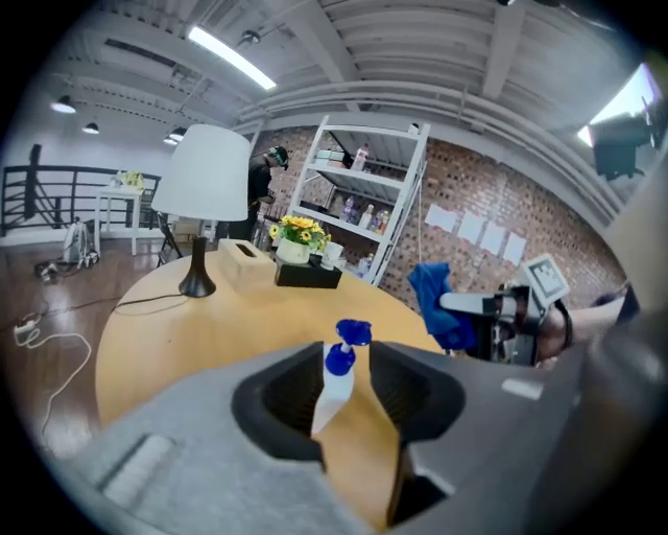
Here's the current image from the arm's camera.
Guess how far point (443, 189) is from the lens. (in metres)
1.356 m from the camera.
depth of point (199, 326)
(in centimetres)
Roughly 23.0 cm from the viewpoint.
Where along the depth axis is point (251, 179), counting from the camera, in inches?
49.6 in or so.
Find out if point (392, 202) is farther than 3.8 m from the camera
no
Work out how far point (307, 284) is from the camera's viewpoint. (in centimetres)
I'd say 55.7 cm.
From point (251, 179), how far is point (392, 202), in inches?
Estimated: 56.0 in.
